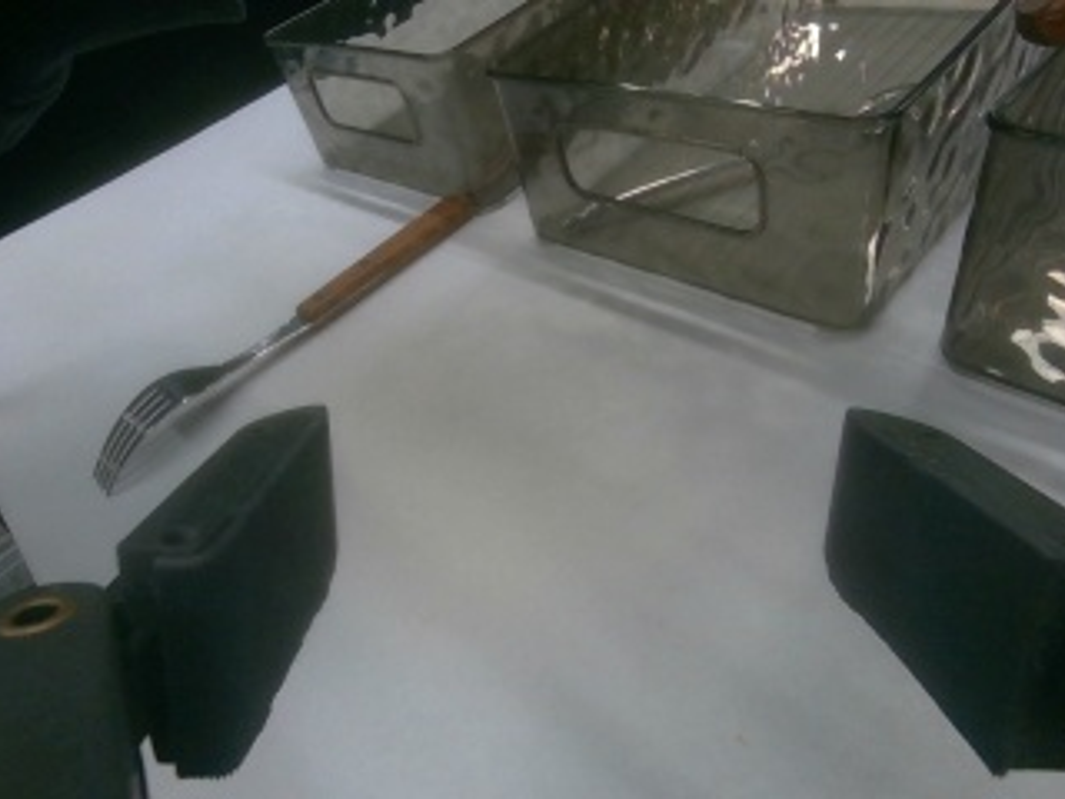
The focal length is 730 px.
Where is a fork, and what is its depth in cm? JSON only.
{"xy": [181, 391], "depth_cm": 28.6}
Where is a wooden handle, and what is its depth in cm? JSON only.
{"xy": [444, 218], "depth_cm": 34.1}
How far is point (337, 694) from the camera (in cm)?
19.5
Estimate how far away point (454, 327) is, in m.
0.295
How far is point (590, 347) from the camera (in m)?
0.267
